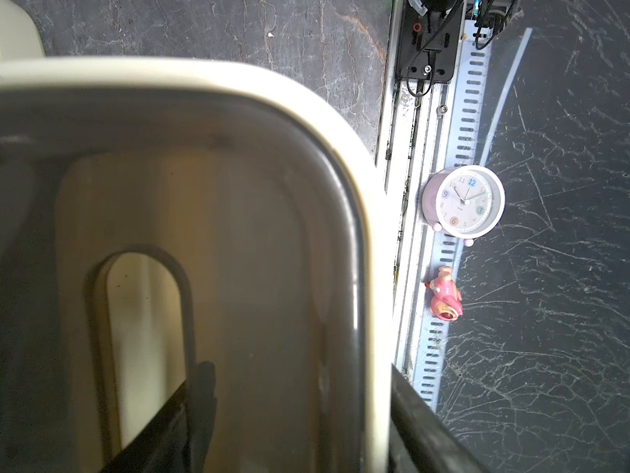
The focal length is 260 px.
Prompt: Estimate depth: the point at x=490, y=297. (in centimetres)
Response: Close to 39.7 cm.

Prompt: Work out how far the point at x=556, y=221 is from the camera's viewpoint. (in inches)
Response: Roughly 15.3 in from the viewpoint.

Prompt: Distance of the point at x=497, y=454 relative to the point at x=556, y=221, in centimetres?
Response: They're about 33.4 cm apart.

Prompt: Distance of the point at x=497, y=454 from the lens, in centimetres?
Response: Its depth is about 43.7 cm.

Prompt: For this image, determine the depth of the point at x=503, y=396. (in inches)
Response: It's about 16.6 in away.

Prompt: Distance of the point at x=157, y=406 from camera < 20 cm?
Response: Yes.

